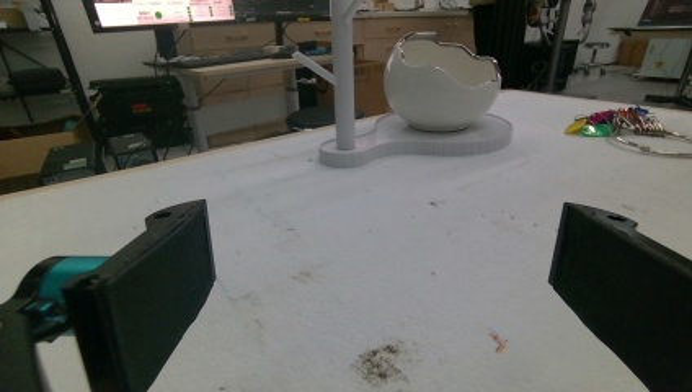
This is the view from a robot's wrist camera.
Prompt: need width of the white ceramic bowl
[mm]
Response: 124

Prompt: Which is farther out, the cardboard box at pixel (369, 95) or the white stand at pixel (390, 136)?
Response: cardboard box

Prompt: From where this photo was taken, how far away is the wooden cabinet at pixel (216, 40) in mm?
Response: 2164

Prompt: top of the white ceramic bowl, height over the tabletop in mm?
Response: 109

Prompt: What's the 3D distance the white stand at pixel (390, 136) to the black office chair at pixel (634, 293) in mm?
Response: 343

